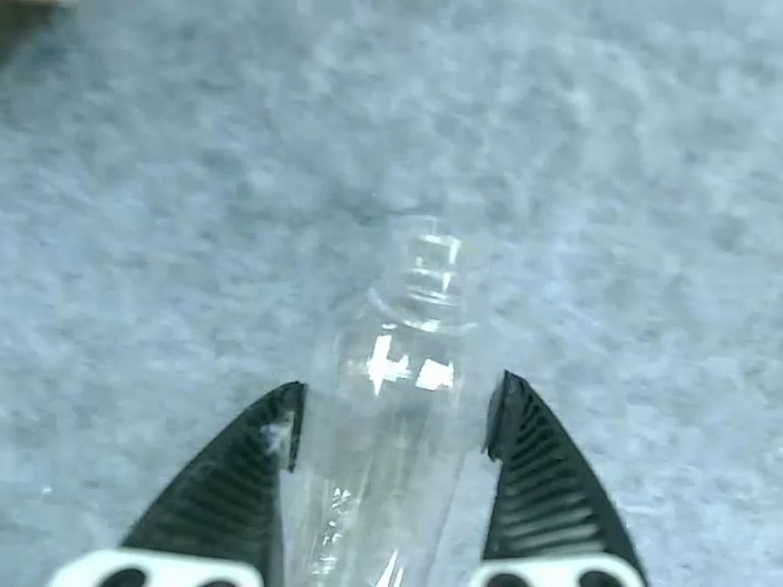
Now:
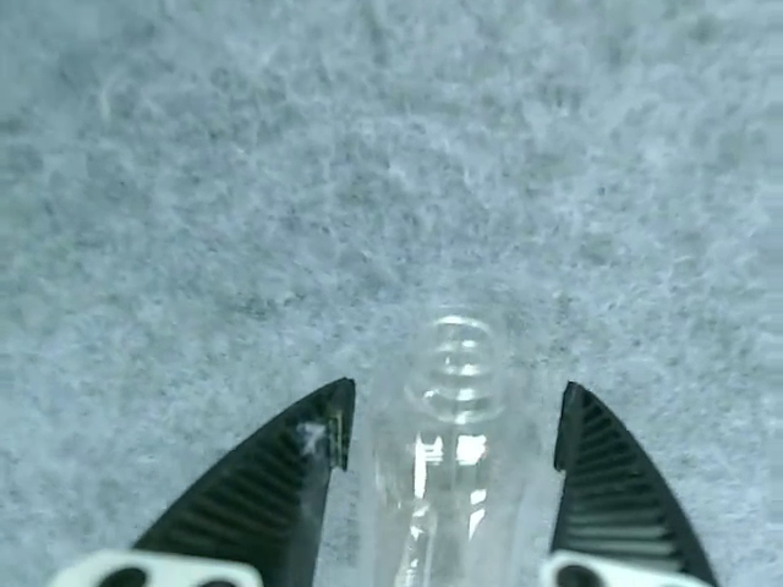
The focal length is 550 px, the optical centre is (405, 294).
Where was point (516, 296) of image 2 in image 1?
[634, 264]
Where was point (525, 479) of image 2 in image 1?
hidden
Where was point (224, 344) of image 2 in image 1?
[308, 242]
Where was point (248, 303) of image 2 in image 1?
[355, 202]
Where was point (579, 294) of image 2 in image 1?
[694, 276]
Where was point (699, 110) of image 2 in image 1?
out of view
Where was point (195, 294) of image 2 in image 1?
[300, 175]
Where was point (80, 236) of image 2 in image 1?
[195, 72]
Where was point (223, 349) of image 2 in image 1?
[305, 247]
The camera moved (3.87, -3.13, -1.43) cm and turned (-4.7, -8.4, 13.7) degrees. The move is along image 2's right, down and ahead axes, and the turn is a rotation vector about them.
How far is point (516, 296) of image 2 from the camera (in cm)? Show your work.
In image 1: (634, 264)
Lens distortion: small
With the camera's turn undone = (634, 264) rotated by (4.7, 8.4, -13.7) degrees = (717, 146)
Shift in x = 717 - 516 = 201 px
Pixels from centre = 717 - 405 = 312 px
Depth = (focal length × move right - pixels from centre × move ahead) / shift = (550 × 3.87 - 312 × (-1.43)) / 201 = (2128.5 - (-446.16)) / 201 = 2574.66 / 201 = 12.8 cm
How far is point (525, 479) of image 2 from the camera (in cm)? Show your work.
In image 1: hidden, so can't triangulate
Depth ≈ 14.8 cm
